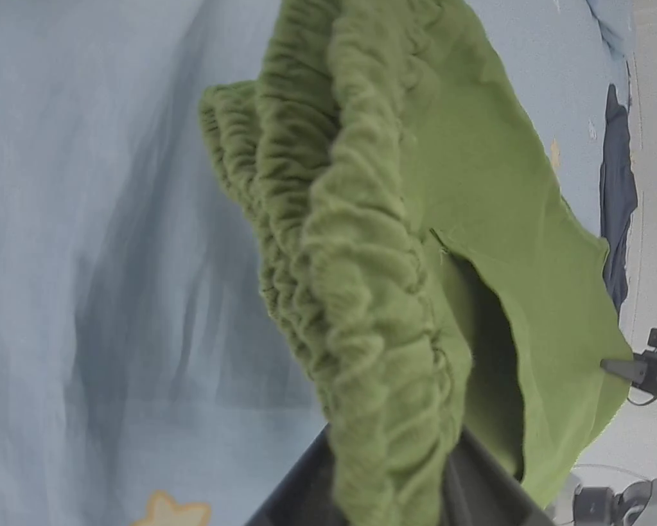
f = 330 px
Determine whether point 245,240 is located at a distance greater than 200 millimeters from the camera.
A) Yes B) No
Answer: B
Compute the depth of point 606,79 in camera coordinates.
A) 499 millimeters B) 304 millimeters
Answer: A
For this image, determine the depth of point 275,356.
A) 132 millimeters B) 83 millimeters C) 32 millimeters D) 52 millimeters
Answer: A
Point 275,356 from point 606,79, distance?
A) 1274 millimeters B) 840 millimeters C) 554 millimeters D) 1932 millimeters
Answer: B
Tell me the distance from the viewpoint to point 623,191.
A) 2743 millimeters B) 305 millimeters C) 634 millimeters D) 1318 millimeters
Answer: C
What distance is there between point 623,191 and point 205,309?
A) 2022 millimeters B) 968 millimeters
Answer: B
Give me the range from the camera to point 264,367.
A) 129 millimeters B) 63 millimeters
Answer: A
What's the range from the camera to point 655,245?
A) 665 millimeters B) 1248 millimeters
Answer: A
